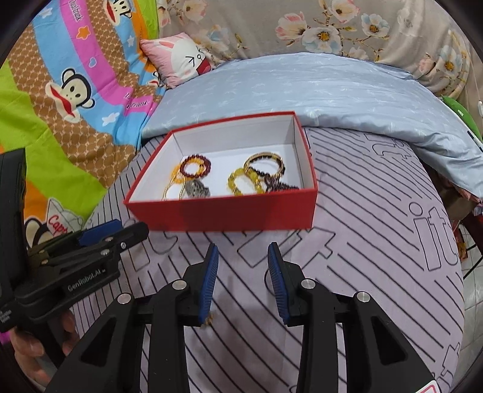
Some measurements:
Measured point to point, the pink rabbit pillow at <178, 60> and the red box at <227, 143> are 763 mm apart.
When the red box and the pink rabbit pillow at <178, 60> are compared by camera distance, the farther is the pink rabbit pillow.
